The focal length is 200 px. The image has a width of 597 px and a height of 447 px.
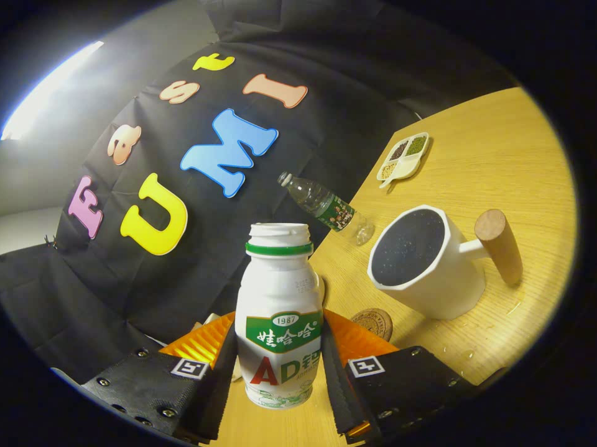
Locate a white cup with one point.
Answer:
[425, 264]

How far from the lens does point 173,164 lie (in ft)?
2.337

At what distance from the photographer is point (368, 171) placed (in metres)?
0.801

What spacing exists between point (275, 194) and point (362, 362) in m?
0.737

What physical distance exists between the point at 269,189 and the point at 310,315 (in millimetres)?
704

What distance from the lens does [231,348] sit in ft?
0.291

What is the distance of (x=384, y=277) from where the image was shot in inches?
5.29

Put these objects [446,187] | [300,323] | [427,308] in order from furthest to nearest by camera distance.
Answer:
[446,187] → [427,308] → [300,323]

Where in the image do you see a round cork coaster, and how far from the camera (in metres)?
[374, 323], 0.191 metres

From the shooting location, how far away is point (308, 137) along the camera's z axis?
0.777m

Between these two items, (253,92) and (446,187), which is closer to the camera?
(446,187)

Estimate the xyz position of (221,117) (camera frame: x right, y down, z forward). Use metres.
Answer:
(-0.323, -0.543, 0.734)

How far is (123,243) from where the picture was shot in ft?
2.201

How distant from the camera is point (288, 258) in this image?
10.0 centimetres

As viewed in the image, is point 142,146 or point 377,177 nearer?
point 377,177

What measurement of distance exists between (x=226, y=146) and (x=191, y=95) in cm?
43.7

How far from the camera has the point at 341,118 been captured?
78.7cm

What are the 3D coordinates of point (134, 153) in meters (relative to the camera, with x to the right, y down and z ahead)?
(-0.770, -0.401, 0.684)

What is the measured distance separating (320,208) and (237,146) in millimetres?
572

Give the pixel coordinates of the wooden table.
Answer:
(500, 161)
